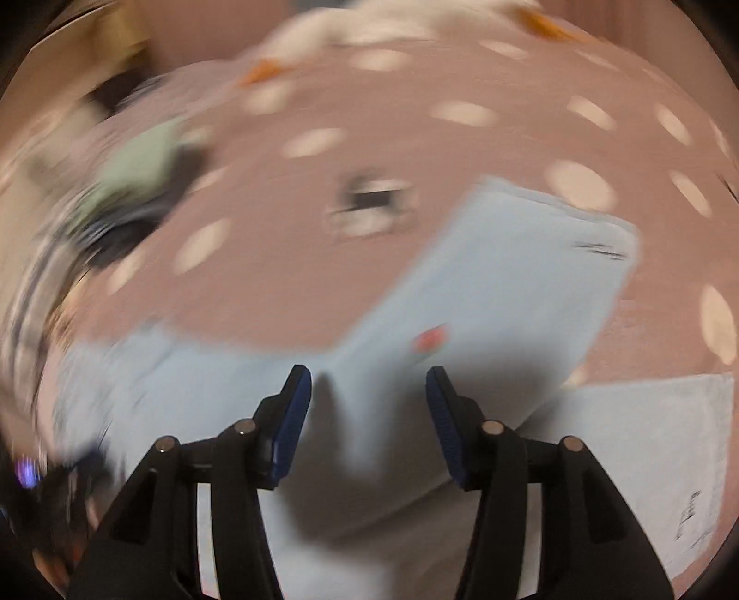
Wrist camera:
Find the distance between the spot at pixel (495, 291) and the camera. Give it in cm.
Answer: About 16.7 cm.
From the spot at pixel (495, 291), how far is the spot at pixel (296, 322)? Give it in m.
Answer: I get 0.140 m.
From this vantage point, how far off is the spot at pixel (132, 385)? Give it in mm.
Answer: Estimated at 183 mm.
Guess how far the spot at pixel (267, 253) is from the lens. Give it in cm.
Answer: The spot at pixel (267, 253) sits about 25.3 cm away.
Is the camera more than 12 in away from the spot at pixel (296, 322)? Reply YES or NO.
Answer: NO
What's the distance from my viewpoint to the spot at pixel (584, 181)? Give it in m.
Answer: Maybe 0.201 m.
